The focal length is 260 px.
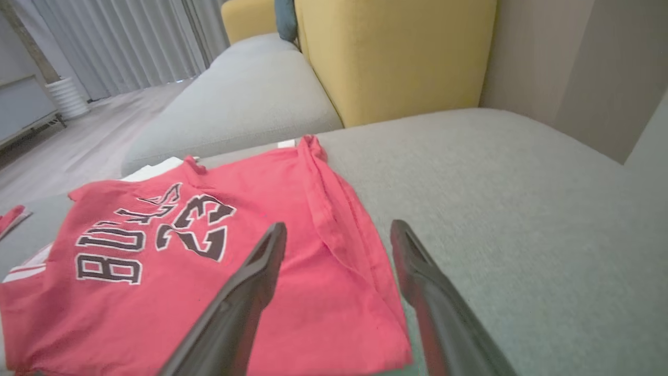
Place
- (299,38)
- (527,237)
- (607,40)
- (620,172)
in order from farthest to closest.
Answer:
(299,38) > (607,40) > (620,172) > (527,237)

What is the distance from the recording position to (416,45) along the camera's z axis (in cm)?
50.5

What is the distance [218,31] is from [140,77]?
1144 mm

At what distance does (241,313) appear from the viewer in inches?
2.65

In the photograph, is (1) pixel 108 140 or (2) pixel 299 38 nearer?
(2) pixel 299 38

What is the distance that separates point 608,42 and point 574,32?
0.189 ft

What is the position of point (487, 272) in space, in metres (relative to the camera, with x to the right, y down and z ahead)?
(0.120, 0.066, 0.195)

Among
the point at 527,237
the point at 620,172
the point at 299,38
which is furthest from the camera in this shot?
the point at 299,38

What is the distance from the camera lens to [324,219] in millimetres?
229

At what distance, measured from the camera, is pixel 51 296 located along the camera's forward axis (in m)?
0.204

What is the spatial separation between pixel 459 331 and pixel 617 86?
0.629 metres

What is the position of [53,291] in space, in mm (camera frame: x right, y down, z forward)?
(-246, 90, 207)

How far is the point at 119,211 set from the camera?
0.293m

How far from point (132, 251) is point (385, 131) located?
36.2cm

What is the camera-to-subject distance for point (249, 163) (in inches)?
14.67

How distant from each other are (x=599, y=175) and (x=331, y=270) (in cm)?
30.8

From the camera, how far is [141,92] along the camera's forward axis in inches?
122.78

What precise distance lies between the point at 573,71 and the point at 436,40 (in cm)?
23.0

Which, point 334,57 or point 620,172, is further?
point 334,57

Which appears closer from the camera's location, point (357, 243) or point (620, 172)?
point (357, 243)

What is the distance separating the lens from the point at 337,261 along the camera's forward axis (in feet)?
0.692

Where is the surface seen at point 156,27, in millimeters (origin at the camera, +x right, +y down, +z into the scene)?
(-2034, -1849, 3021)

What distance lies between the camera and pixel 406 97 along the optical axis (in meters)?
0.557
